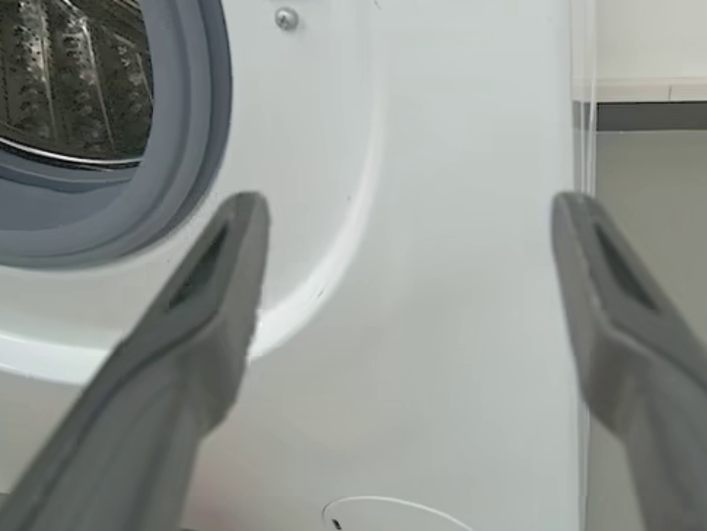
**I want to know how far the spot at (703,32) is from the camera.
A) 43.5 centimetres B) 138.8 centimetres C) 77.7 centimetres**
C

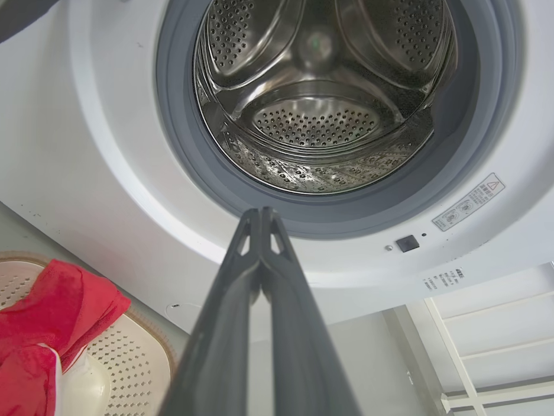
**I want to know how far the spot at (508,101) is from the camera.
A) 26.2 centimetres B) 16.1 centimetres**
A

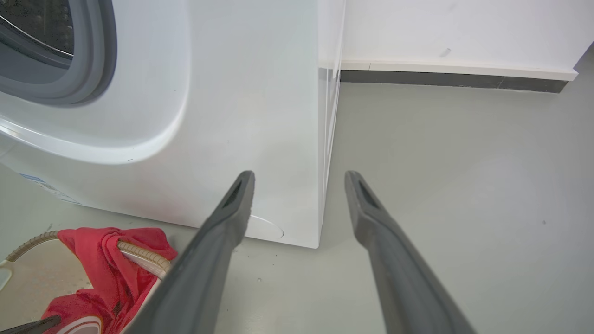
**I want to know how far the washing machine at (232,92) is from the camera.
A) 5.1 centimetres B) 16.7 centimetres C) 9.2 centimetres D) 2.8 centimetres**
B

